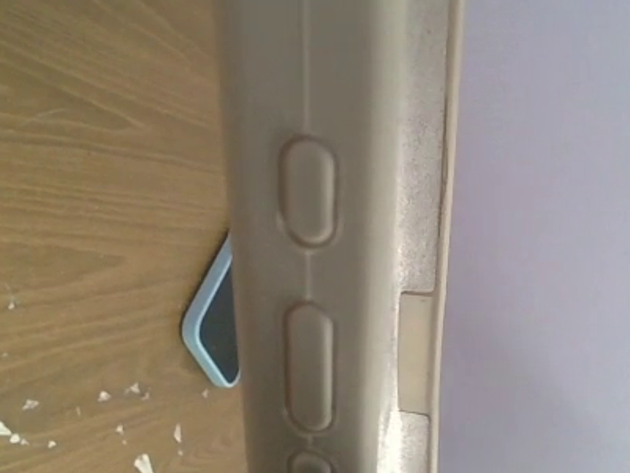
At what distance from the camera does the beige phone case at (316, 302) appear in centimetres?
The z-distance from the camera to the beige phone case at (316, 302) is 4.9 centimetres.

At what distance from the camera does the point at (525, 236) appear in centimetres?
The z-distance from the camera to the point at (525, 236) is 72.5 centimetres.

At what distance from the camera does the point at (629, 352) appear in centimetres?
The z-distance from the camera to the point at (629, 352) is 68.1 centimetres.

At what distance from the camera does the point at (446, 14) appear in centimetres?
The z-distance from the camera to the point at (446, 14) is 12.8 centimetres.

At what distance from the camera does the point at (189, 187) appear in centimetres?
The z-distance from the camera to the point at (189, 187) is 37.9 centimetres.

